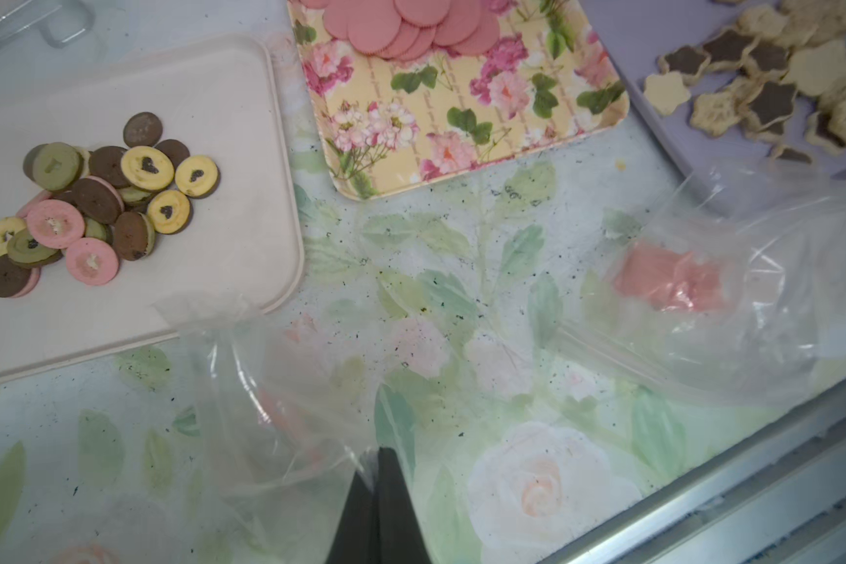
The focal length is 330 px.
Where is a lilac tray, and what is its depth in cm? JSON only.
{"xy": [643, 29], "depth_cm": 27.0}
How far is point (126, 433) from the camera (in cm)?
21.6
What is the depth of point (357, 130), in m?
0.260
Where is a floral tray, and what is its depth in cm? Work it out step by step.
Pixel: (418, 121)
Edges: (313, 104), (594, 32)
Apparent size = √((594 - 313)² + (104 - 32)²) = 290 px
True size ≈ 22.4 cm
Distance from the camera = focal length × true size / apparent size = 330 × 22.4 / 290 = 25.5 cm
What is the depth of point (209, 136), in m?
0.269
